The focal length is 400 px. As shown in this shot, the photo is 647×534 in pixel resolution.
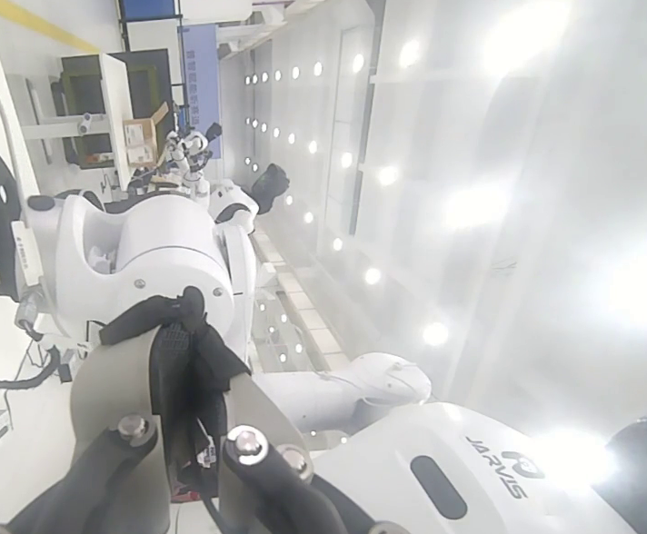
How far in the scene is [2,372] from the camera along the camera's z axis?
412mm

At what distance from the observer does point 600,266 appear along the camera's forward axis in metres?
4.244

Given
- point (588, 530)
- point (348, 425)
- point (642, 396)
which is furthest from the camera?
point (642, 396)

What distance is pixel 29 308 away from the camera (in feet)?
0.659

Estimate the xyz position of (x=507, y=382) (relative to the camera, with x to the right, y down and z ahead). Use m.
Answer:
(1.816, 1.290, 4.873)

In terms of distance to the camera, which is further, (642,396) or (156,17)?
(156,17)

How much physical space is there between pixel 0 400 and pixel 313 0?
25.062ft

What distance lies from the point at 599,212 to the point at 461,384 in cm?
213.9

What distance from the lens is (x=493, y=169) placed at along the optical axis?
4960mm

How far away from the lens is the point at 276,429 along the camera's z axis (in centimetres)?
9.3

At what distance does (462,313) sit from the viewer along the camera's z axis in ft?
17.161

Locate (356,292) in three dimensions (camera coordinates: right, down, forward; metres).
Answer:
(0.400, 0.449, 6.489)

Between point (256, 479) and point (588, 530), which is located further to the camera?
point (588, 530)

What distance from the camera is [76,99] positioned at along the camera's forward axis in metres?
2.895

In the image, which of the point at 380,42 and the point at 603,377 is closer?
the point at 603,377

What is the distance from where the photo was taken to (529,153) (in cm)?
469.7

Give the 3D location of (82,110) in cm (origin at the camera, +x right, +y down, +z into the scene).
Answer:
(-180.9, -118.2, 290.3)

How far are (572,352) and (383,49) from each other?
13.441ft

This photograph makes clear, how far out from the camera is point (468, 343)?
204.47 inches

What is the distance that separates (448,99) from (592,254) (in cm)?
219.4

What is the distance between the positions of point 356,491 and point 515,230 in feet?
15.458

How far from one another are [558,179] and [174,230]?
4732 millimetres

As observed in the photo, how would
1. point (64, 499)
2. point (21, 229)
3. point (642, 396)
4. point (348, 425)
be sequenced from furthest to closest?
1. point (642, 396)
2. point (348, 425)
3. point (21, 229)
4. point (64, 499)
